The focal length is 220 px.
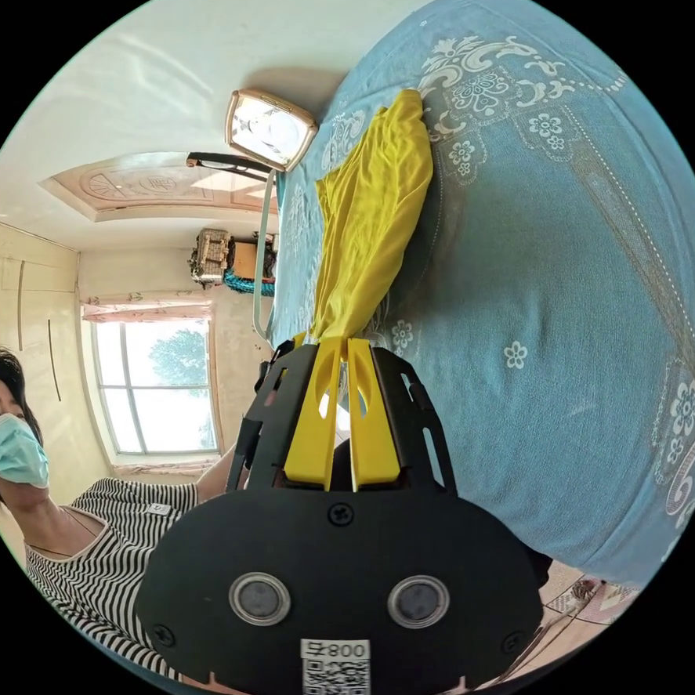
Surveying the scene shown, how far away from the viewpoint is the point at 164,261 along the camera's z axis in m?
2.323

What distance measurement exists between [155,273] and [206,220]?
143.8 cm

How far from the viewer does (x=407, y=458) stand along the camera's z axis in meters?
0.064

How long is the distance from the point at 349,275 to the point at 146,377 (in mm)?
4139

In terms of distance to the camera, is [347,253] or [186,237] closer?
[347,253]

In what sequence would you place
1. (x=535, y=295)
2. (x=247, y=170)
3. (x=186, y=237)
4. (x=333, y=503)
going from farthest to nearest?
(x=186, y=237) > (x=247, y=170) > (x=535, y=295) > (x=333, y=503)

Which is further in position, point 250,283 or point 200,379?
point 200,379

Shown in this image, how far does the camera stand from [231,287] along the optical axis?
8.932 feet

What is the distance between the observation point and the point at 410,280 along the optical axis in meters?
0.293

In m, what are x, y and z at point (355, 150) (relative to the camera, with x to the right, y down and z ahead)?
(0.019, -0.422, 0.360)

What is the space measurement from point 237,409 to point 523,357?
12.783 feet

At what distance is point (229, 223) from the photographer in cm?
187.6

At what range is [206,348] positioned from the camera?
3061mm

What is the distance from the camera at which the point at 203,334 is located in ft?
9.880

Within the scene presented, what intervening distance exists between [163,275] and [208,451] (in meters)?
3.203

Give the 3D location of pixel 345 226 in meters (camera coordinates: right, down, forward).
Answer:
(-0.004, -0.239, 0.398)

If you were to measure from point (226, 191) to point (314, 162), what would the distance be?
132.9 cm

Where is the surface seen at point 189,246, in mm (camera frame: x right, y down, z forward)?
(-2229, -1426, 2425)

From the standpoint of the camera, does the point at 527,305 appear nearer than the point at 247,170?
Yes

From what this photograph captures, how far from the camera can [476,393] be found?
20.7 centimetres

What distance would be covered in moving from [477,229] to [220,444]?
435.4cm

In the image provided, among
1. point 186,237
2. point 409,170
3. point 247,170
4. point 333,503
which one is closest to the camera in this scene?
point 333,503

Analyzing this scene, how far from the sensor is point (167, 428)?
3.025 metres
